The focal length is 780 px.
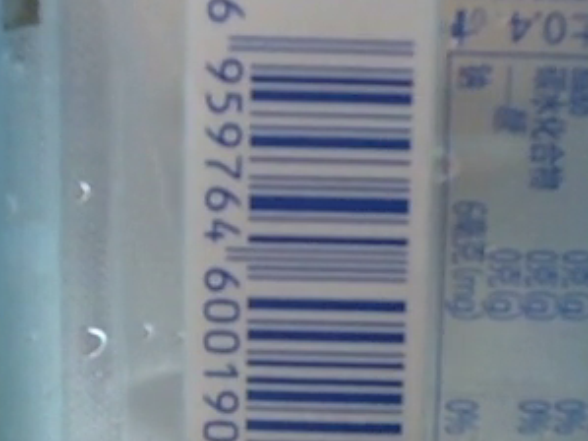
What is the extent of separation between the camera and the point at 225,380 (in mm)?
56

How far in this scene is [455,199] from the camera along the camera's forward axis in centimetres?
5.7

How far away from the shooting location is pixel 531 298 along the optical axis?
57 mm

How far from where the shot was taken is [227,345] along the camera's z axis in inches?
2.22

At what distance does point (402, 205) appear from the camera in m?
0.057

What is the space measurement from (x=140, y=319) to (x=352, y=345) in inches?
0.62

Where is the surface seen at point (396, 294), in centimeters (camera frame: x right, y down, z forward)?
(0.8, 0.5, 5.7)

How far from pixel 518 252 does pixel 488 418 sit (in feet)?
0.041

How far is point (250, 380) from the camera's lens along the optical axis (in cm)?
5.6

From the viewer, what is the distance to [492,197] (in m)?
0.057

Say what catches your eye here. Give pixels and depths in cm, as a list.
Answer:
- pale blue label [358, 292]: 5.7 cm

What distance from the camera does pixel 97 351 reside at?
0.187 feet

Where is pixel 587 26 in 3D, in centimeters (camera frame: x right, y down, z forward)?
(2.1, -1.4, 5.7)
